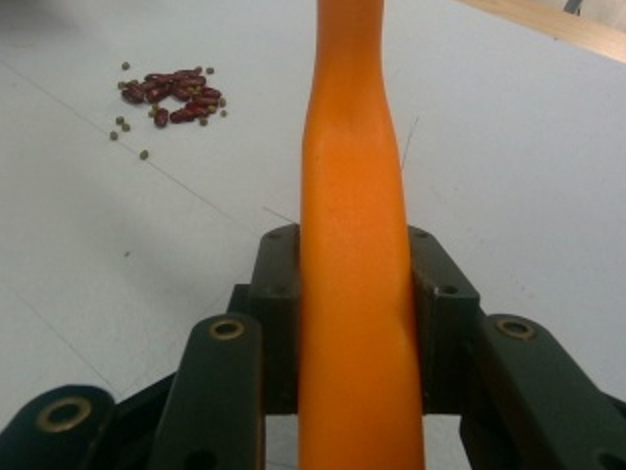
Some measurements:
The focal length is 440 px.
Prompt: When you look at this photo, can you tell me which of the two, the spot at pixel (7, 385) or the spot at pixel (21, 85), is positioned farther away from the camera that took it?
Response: The more distant is the spot at pixel (21, 85).

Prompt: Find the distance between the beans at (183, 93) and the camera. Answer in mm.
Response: 273 mm or so.

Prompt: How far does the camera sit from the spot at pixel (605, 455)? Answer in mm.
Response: I'd estimate 48 mm.

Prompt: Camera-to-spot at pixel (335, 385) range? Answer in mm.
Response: The spot at pixel (335, 385) sits about 76 mm away.

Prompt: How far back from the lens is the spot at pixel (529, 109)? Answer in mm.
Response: I'd say 294 mm.

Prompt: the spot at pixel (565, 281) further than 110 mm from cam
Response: yes

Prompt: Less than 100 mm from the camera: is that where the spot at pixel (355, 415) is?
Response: yes

